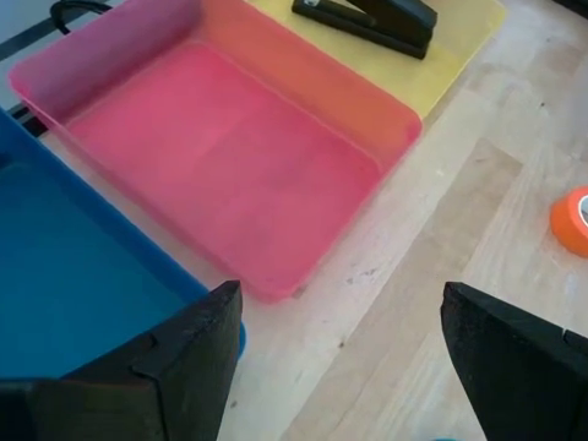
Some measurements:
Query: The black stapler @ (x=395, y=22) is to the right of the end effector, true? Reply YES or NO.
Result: YES
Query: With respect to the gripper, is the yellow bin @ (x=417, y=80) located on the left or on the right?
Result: right
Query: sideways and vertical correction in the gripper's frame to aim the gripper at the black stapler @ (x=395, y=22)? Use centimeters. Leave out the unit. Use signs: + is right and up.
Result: (8.6, 11.4)
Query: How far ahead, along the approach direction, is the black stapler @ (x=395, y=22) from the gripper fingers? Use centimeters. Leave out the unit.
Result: 36.3
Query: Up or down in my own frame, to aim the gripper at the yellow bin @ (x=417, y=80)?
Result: up
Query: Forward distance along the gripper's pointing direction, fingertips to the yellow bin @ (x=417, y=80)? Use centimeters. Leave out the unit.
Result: 35.4
